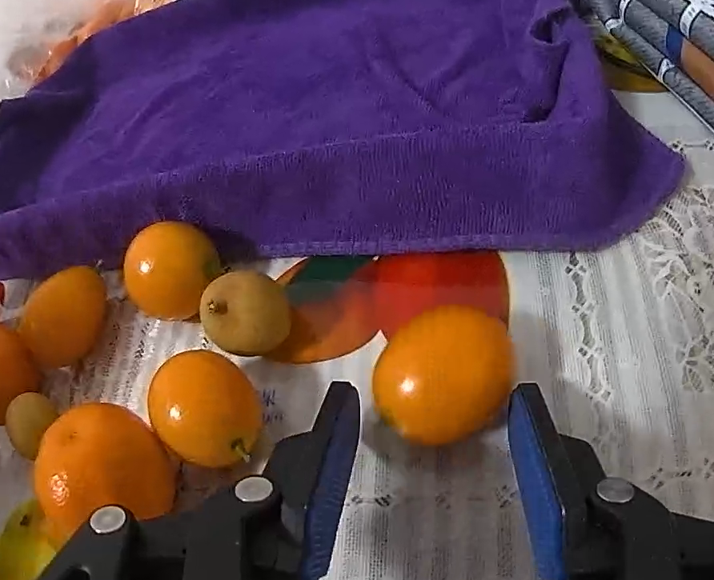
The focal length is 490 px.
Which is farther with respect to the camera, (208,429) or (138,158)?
(138,158)

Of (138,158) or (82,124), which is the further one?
(82,124)

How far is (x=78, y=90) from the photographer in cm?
29.9

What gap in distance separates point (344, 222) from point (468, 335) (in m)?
0.062

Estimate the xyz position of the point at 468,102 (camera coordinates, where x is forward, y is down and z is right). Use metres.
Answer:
(0.190, -0.078, 0.045)

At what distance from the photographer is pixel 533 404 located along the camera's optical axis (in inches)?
4.03

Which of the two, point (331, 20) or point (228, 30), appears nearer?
point (331, 20)

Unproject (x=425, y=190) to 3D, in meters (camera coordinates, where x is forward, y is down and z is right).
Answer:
(0.142, -0.029, 0.020)

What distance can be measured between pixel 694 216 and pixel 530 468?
110mm

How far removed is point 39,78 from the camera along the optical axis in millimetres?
327

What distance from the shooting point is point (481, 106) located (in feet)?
0.610

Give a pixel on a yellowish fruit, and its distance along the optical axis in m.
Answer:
(245,313), 0.138 m

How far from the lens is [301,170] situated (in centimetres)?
14.7

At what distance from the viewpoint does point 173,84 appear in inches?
10.80

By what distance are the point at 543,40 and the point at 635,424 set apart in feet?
0.451

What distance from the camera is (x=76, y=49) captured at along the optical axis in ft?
1.010

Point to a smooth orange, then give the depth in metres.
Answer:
[443,374], 0.106 metres

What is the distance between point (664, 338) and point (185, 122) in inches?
9.52

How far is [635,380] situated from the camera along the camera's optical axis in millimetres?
116
